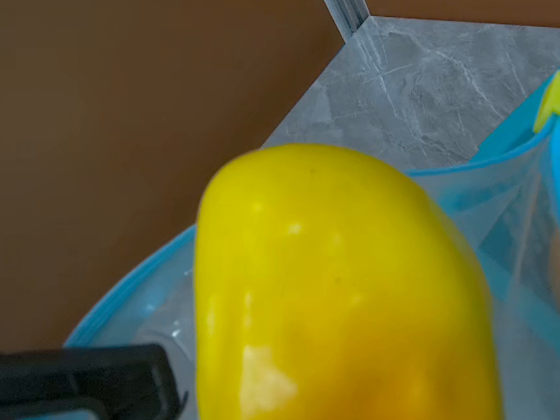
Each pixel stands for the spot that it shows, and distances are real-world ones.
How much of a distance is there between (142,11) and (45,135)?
0.157m

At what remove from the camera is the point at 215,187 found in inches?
2.93

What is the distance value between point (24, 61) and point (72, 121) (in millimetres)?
66

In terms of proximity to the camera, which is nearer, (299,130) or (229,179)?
(229,179)

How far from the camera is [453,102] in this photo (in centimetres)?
43.9

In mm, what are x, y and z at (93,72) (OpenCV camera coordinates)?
(-192, -139, 490)

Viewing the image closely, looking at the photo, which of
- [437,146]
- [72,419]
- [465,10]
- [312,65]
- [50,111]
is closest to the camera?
[72,419]

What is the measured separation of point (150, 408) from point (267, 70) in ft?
1.830

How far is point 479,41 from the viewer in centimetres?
46.6

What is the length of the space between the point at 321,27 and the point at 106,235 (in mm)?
396

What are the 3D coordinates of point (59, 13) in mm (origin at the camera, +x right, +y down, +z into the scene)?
(-212, -183, 456)

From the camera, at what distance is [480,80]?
435 millimetres

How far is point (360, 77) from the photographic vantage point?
0.548 metres

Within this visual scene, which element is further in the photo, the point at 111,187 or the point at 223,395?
the point at 111,187

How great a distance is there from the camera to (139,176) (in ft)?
1.814

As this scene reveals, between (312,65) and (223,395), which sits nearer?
(223,395)

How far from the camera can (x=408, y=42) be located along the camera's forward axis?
0.538 meters

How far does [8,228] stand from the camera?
0.493 m

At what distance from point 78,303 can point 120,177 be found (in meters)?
0.142

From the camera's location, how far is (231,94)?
58.9 cm

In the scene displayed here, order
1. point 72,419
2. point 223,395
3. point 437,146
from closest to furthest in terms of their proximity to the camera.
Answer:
point 223,395 < point 72,419 < point 437,146

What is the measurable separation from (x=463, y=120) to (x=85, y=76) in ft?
1.301

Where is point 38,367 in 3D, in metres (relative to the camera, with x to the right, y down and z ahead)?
(-0.041, 0.025, 0.089)
